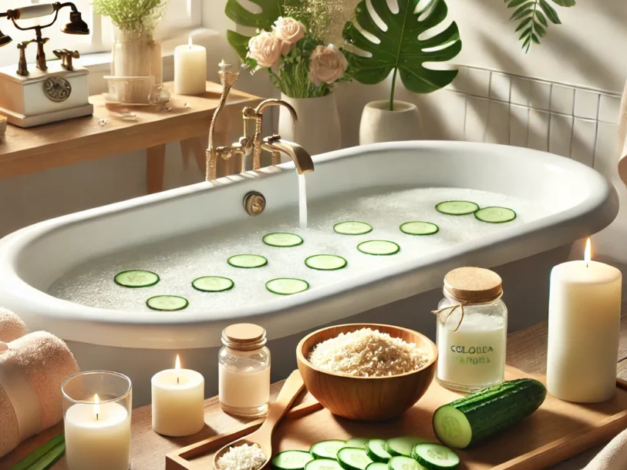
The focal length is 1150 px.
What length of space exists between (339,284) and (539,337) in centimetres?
44

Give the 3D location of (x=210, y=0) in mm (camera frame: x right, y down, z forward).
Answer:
(-389, -884, 4330)

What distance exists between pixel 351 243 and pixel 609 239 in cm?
100

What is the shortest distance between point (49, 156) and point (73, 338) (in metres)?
1.31

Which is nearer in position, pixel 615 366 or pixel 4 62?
pixel 615 366

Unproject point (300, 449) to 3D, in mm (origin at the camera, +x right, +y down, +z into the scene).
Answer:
(-21, 341, 1825)

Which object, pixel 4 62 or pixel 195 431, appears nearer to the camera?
pixel 195 431

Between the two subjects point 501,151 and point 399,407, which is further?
point 501,151

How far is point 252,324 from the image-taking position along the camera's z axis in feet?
6.64

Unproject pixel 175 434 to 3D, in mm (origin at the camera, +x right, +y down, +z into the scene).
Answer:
(-236, 342, 1958)

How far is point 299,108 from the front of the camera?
396 cm

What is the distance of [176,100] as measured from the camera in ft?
12.7

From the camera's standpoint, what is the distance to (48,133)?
11.4 ft

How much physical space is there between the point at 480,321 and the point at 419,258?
67 cm

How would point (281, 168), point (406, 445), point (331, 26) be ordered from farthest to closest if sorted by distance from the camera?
1. point (331, 26)
2. point (281, 168)
3. point (406, 445)

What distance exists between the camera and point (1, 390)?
1808 mm

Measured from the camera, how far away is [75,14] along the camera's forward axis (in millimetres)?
3510

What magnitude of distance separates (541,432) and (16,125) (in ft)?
7.07

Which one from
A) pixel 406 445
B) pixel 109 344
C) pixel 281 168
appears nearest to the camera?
pixel 406 445

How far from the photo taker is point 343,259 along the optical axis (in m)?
3.18

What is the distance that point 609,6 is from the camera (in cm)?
360

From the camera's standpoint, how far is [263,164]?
14.0 ft

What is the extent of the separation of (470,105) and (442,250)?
4.85 ft
